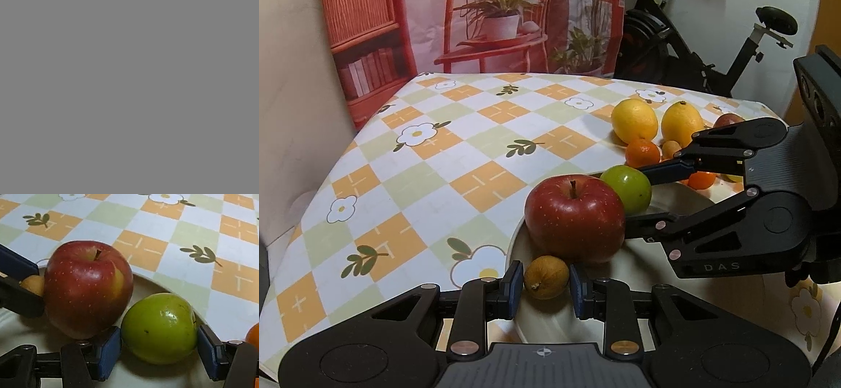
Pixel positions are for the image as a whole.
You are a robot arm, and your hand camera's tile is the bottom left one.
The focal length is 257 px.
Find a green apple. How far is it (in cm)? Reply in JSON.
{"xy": [160, 328], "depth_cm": 13.0}
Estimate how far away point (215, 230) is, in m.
0.321
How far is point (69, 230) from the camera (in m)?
0.280
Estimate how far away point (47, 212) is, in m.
0.304
